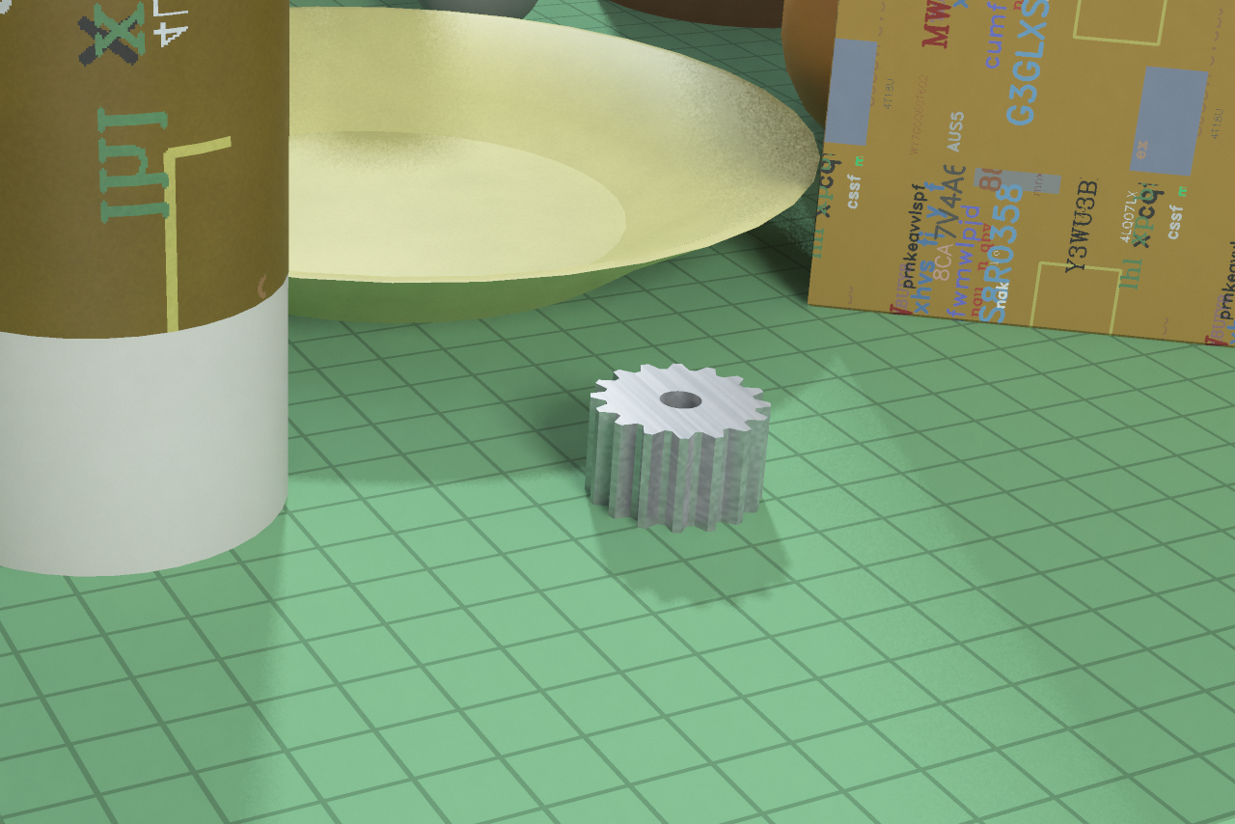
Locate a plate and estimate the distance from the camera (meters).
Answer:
(511, 162), 0.534 meters

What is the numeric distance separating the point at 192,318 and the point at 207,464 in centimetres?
2.5

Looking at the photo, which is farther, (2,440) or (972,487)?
(972,487)

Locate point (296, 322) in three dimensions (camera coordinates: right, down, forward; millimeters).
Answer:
(-63, -18, 449)

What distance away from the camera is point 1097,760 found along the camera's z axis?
1.062ft

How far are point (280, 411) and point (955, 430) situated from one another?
12.9cm

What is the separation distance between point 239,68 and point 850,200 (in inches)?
6.51

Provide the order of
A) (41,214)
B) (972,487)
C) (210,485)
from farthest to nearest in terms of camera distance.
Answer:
(972,487) > (210,485) > (41,214)

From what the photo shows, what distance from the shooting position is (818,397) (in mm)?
433

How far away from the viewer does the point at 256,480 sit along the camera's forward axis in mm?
365

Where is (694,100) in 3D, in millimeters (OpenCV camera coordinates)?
(18, -73, 538)

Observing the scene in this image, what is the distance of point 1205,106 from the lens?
1.467 feet

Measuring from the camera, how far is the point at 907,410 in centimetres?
42.9

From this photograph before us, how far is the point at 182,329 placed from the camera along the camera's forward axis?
342 mm

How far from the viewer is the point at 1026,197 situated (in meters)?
0.459

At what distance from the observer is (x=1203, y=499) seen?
0.403 meters

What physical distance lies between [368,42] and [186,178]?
9.52 inches

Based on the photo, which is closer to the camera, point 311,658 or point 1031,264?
point 311,658
